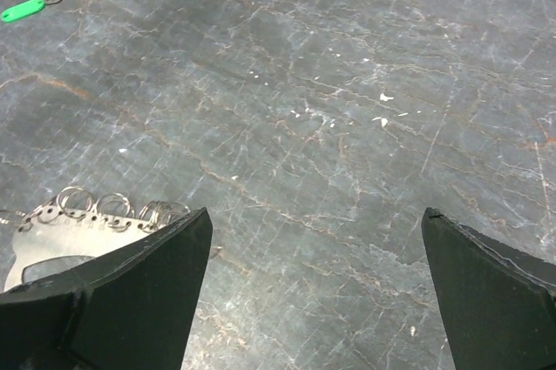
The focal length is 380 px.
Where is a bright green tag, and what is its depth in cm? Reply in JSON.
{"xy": [27, 8], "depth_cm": 42.0}
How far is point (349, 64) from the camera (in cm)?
34.0
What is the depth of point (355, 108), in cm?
31.6
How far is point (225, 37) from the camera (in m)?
0.371
